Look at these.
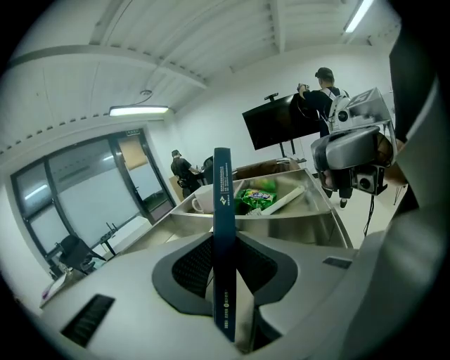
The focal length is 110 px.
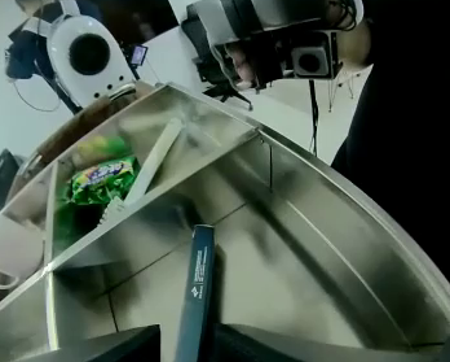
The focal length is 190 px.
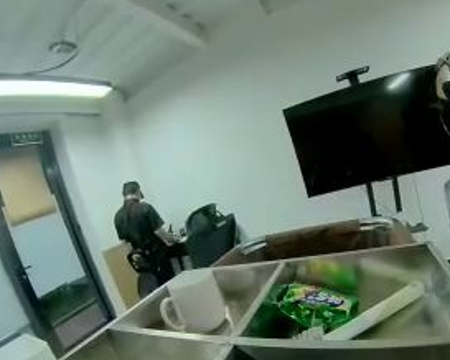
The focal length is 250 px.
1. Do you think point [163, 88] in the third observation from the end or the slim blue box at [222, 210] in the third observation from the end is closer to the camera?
slim blue box at [222, 210] in the third observation from the end
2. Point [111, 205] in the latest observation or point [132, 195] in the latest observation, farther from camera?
point [111, 205] in the latest observation
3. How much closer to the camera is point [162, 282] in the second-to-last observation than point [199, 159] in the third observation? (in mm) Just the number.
2923
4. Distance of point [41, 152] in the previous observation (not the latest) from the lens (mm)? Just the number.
439
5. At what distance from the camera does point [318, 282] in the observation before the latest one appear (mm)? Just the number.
149
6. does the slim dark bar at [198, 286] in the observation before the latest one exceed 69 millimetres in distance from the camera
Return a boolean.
True
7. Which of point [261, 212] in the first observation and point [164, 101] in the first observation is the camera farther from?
point [164, 101] in the first observation
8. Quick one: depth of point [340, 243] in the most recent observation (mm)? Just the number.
604
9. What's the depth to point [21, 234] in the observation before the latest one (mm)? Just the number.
196
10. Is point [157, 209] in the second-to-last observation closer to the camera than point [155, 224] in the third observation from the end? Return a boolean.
True
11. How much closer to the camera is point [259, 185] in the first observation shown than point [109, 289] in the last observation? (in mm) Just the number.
2235
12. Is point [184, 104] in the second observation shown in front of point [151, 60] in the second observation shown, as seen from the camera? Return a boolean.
True
